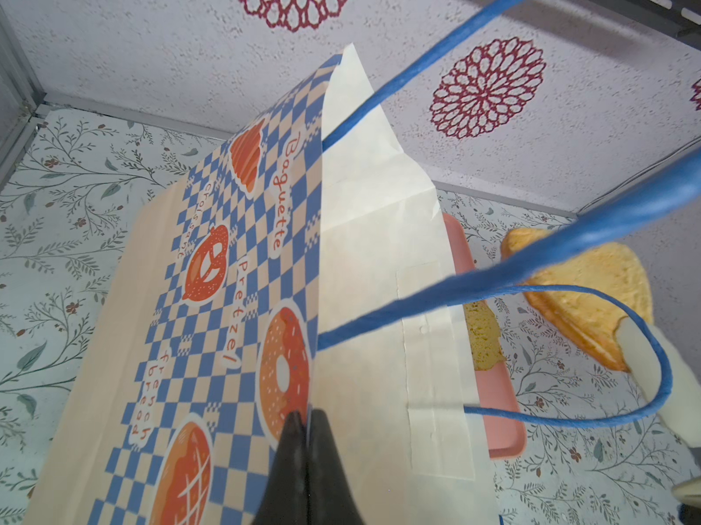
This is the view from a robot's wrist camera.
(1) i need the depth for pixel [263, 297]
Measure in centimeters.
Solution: Approximately 12.5 centimeters.
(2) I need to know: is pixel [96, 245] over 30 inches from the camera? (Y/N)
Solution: N.
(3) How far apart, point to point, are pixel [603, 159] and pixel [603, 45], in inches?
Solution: About 10.5 inches apart.
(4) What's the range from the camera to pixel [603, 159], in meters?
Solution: It's roughly 0.695 meters from the lens.
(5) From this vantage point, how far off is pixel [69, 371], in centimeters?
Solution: About 28.9 centimeters from the camera.
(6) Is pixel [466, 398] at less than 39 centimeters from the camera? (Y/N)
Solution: Y.
